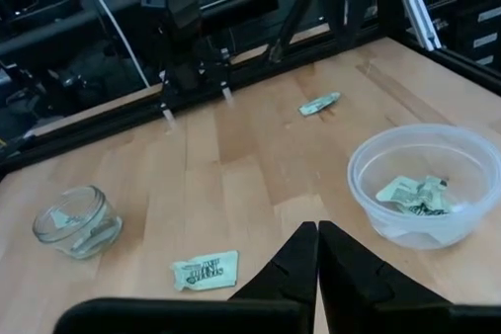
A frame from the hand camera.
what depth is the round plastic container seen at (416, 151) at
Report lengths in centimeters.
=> 28.0 centimeters
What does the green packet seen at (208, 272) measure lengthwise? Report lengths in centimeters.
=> 5.5 centimeters
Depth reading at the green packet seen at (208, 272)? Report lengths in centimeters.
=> 27.8 centimeters
